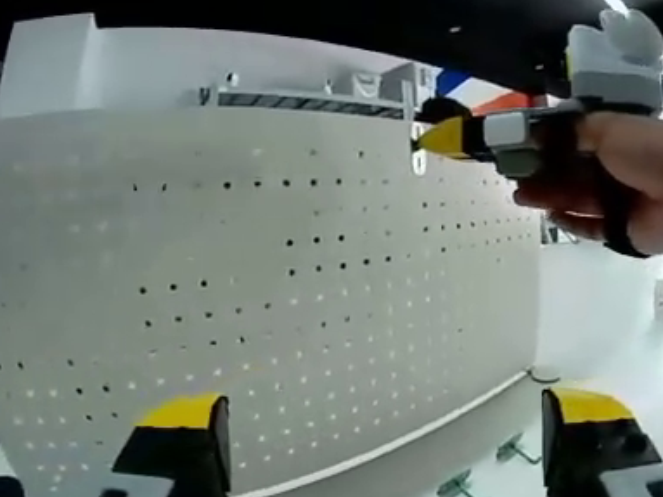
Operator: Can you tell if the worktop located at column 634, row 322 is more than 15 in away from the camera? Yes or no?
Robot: Yes
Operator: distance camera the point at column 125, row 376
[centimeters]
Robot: ~25.4 cm
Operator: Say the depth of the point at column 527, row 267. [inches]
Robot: ~19.1 in
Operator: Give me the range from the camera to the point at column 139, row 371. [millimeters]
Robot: ~260 mm
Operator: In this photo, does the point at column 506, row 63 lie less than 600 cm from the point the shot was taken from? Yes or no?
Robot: Yes
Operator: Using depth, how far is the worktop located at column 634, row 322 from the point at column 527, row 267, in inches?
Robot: ~16.2 in
